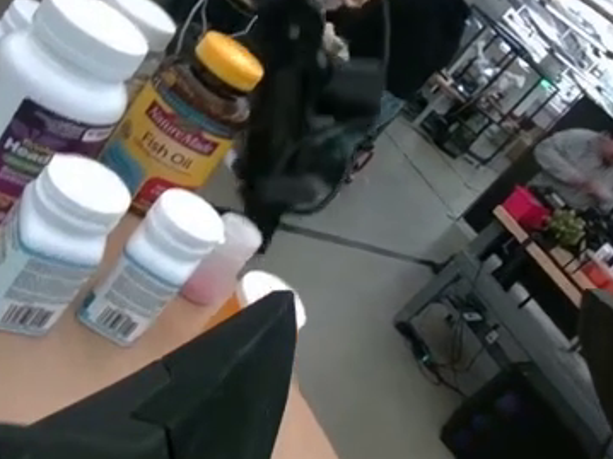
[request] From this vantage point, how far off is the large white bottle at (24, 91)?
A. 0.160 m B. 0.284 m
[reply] B. 0.284 m
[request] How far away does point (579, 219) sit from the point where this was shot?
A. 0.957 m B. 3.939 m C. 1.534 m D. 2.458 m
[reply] D. 2.458 m
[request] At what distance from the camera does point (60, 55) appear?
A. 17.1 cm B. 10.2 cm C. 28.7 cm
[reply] C. 28.7 cm
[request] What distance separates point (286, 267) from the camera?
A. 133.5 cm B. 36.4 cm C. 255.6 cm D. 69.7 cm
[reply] C. 255.6 cm
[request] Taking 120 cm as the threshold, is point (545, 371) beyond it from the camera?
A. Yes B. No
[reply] A. Yes
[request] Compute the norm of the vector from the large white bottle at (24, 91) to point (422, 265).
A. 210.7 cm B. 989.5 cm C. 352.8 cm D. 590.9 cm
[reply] C. 352.8 cm
